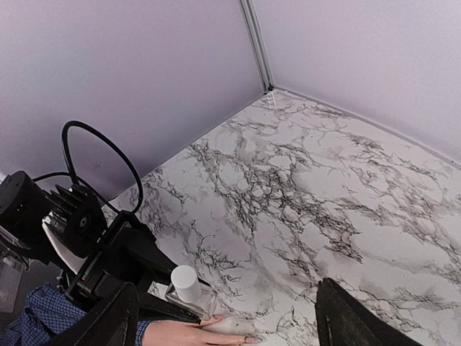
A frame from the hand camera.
Where's the small bottle @ [192, 295] relative to the claw, left or right?
A. left B. right
A
Camera-to-small bottle @ [192, 295] range?
A. 0.280 m B. 0.074 m C. 0.144 m D. 0.038 m
C
How far in front of the end effector tip, along its axis, is the white cap @ [184, 280]?
A. 0.064 m B. 0.236 m C. 0.033 m D. 0.123 m
C
Do we move right or left to line up with the white cap @ [184, 280]?
A. right B. left
B
